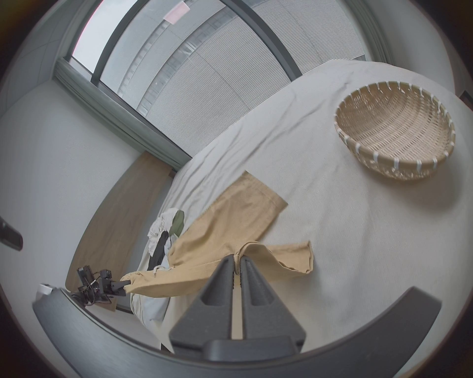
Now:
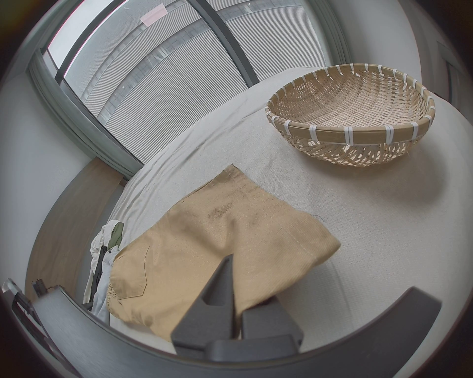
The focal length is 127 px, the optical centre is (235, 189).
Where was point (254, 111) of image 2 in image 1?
[310, 112]
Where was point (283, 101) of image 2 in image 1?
[343, 112]
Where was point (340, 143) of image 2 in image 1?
[390, 166]
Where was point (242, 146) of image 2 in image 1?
[307, 149]
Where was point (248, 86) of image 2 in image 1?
[290, 77]
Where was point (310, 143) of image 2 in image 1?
[371, 161]
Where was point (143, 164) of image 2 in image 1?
[191, 156]
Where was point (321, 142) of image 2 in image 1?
[379, 163]
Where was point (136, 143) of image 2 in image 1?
[183, 137]
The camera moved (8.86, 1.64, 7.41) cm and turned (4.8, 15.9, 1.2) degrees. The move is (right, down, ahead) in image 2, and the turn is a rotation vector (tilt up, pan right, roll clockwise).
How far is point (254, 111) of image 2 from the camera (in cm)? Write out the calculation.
Same point in image 1: (310, 112)
Lens distortion: too large to triangulate
Estimated depth ≈ 41.4 cm
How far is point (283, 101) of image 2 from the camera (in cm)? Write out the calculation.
Same point in image 1: (343, 112)
Lens distortion: too large to triangulate
Estimated depth ≈ 22.0 cm
